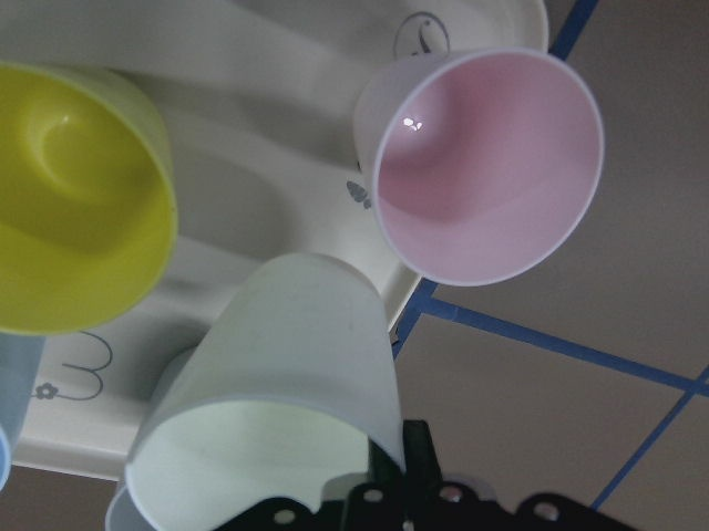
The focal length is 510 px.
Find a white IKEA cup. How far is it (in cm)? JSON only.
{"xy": [291, 426], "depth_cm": 19.2}
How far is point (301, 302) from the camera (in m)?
0.166
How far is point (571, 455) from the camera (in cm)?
36.7
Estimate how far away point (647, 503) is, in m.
0.420
